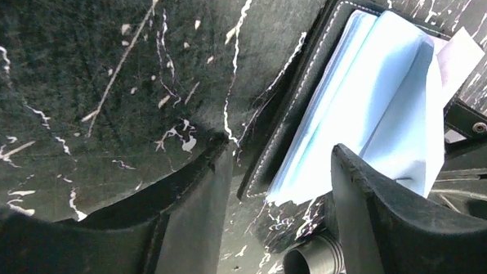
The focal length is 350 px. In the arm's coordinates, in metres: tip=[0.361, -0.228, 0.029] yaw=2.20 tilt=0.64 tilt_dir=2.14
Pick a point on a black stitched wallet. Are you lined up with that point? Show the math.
Black stitched wallet: at (274, 137)
Where the gripper would land if lowered vertically: (259, 125)
Offset right in the picture ≈ 0.004 m
Offset up in the picture ≈ -0.008 m
Picture right, in the arm's axes = (cos(yaw), sin(yaw)) = (cos(2.20), sin(2.20)) = (-0.589, 0.808)
Picture up, in the arm's axes = (-sin(yaw), cos(yaw)) = (-0.808, -0.589)
Move = offset right * picture right + offset up * picture up = 0.004 * (-0.589, 0.808) + (-0.008) * (-0.808, -0.589) = (0.004, 0.008) m
Goal = tip + move = (0.361, -0.228) + (0.004, 0.008) = (0.365, -0.220) m
Distance to move = sqrt(0.004^2 + 0.008^2) = 0.009 m
Lined up (within 0.02 m)? 0.009 < 0.02, so yes
